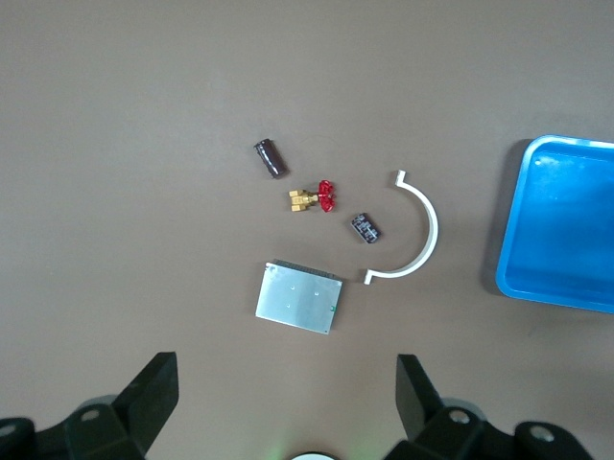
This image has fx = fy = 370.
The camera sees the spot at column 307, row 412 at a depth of 697 millimetres.
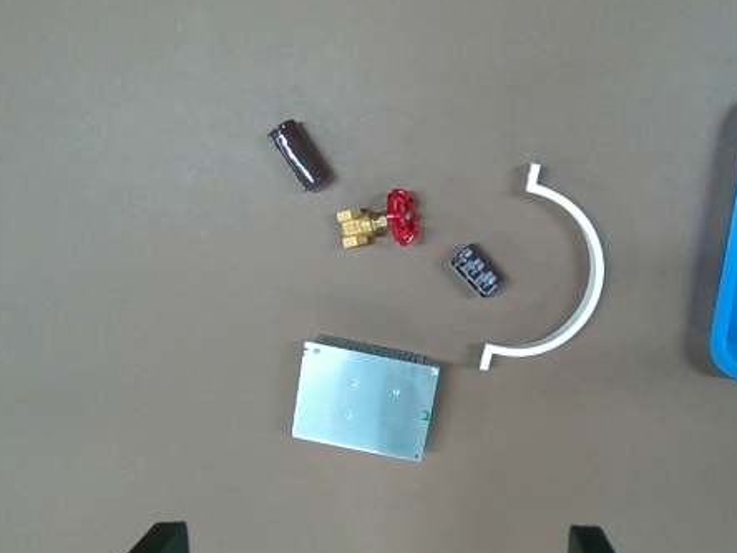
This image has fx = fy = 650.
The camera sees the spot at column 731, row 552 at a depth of 618 millimetres.
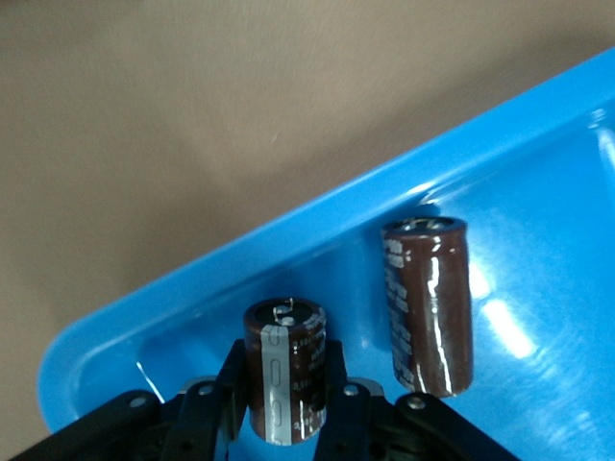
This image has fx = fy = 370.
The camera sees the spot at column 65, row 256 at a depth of 154 millimetres.
